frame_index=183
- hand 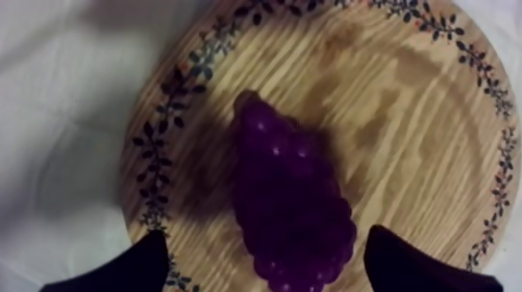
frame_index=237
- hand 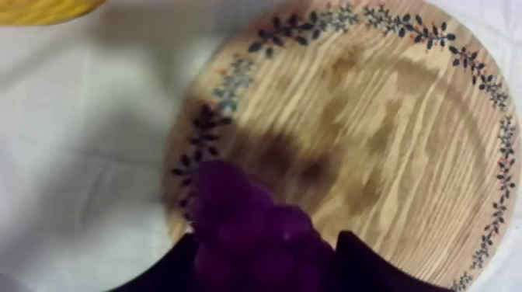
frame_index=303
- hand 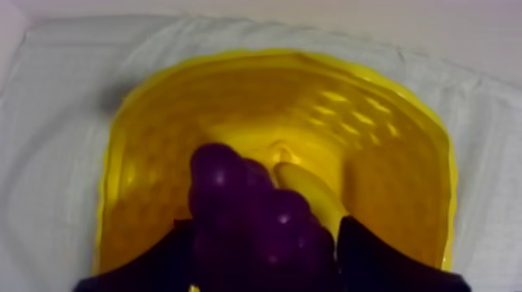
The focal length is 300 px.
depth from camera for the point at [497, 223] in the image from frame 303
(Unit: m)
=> 0.262 m
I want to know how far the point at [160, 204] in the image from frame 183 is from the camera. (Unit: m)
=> 0.197 m
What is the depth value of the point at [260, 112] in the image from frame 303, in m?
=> 0.232 m
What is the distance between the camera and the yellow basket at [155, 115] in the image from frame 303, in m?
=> 0.176 m
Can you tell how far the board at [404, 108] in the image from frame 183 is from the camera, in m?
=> 0.191 m
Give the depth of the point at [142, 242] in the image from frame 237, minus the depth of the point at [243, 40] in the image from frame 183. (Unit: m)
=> 0.066 m
